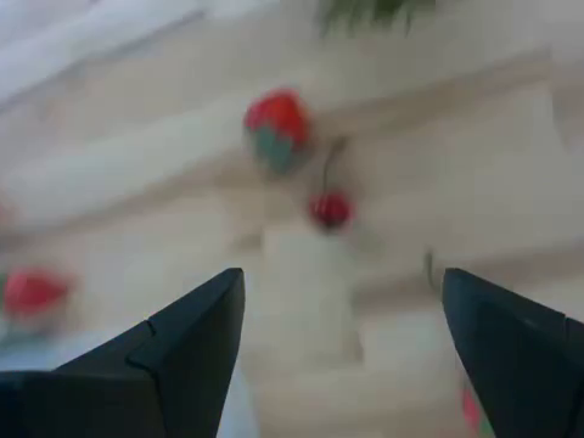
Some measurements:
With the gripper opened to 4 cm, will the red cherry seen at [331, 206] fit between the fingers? yes
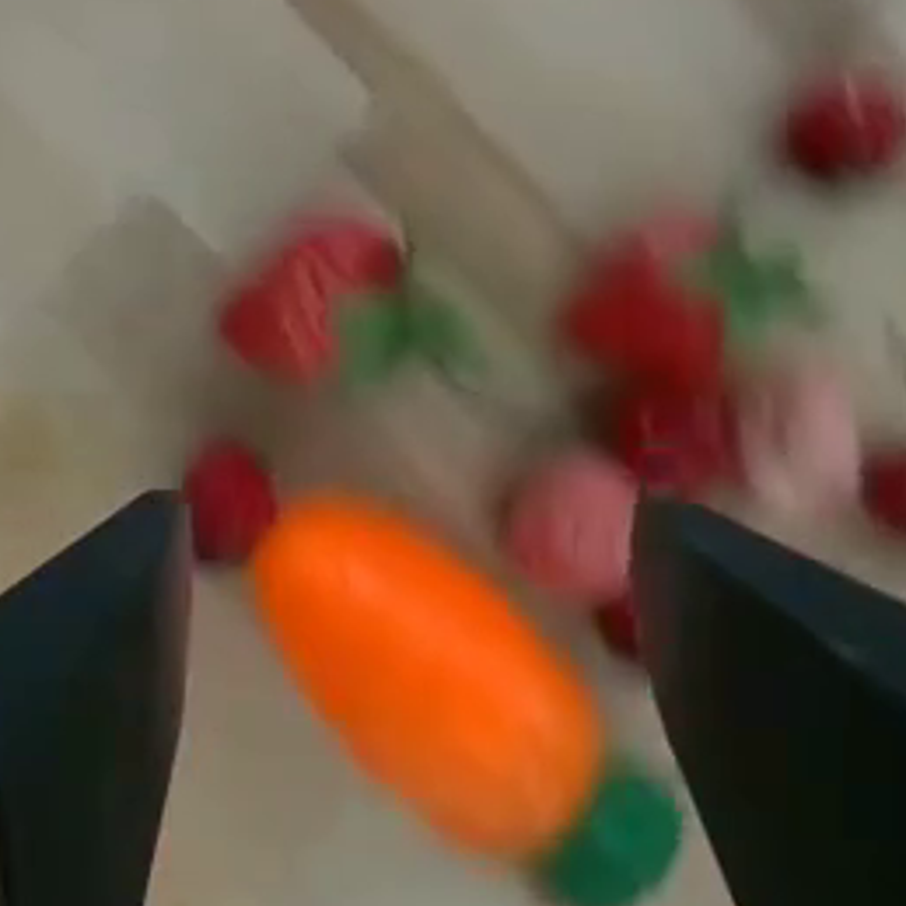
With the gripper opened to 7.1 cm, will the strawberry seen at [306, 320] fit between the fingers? yes
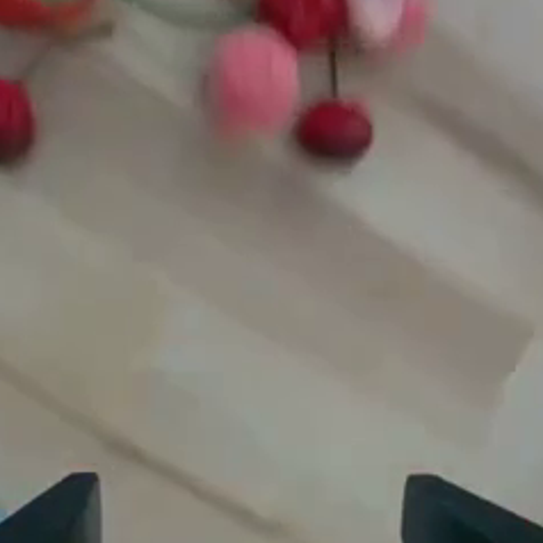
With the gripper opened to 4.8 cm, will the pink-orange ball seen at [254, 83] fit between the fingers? yes
